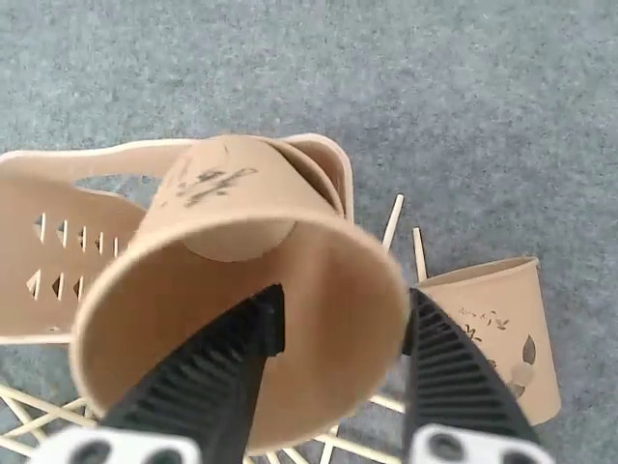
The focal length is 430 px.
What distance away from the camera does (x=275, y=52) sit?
35.9 cm

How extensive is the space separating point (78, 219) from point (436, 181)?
23.7cm

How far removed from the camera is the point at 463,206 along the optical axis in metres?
0.320

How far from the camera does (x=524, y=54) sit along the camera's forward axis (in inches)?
13.42

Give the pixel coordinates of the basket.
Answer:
(57, 243)

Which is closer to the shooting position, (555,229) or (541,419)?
(541,419)

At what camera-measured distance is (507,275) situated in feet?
0.781

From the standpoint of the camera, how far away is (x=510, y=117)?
331 millimetres

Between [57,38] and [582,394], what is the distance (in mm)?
496

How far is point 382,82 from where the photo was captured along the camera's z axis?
0.345 meters

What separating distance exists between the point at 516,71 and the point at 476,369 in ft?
1.018

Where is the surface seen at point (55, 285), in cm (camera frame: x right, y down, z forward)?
(-12.4, 2.5, 20.6)

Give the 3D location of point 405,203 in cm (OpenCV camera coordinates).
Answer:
(6.4, -2.2, 32.4)

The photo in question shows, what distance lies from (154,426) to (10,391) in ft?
1.042

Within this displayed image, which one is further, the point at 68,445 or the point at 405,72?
the point at 405,72

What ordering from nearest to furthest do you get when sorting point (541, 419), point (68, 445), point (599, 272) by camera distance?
point (68, 445), point (541, 419), point (599, 272)

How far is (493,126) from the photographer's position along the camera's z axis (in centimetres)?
33.1

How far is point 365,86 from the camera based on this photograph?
1.134 ft
